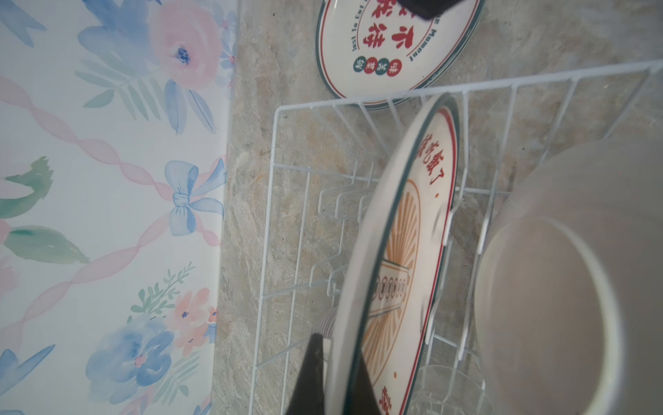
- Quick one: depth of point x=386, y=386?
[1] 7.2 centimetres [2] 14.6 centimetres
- [2] 14.6 centimetres
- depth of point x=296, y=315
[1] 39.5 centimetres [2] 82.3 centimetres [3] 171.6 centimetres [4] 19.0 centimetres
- [1] 39.5 centimetres
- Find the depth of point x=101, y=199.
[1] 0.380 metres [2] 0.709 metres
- [1] 0.380 metres
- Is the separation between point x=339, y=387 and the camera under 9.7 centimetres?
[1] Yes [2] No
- [1] Yes
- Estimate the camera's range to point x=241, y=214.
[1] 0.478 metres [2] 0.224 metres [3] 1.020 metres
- [1] 0.478 metres
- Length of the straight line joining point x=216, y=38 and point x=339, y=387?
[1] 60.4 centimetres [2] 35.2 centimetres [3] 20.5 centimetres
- [1] 60.4 centimetres
